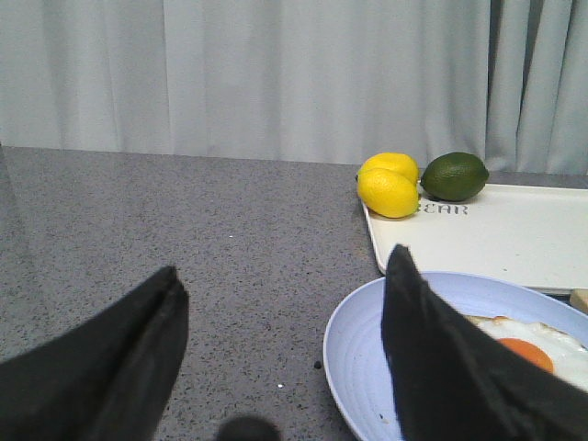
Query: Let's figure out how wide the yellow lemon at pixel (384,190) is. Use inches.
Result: 2.8 in
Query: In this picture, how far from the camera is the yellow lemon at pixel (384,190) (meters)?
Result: 0.543 m
